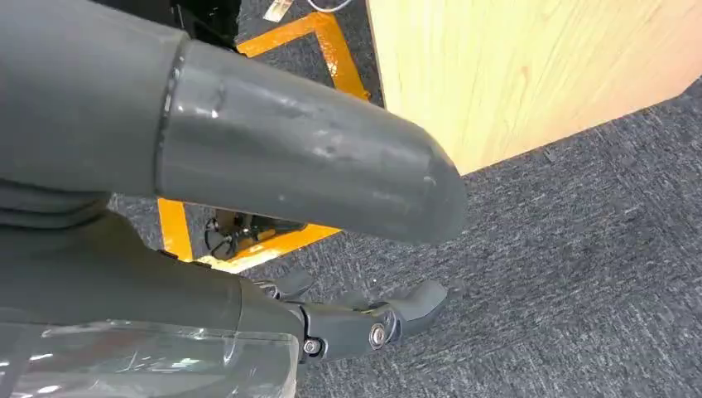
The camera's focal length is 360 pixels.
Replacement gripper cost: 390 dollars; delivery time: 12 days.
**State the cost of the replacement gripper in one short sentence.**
The replacement gripper costs 390 dollars.

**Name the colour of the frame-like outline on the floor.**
Orange-yellow

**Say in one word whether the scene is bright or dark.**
Bright

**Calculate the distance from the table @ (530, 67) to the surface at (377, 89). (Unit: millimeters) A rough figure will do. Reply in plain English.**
The distance separating the table @ (530, 67) and the surface at (377, 89) is roughly 429 mm.

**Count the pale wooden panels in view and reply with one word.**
One

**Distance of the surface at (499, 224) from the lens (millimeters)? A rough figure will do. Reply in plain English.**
The range from the camera to the surface at (499, 224) is 681 mm.

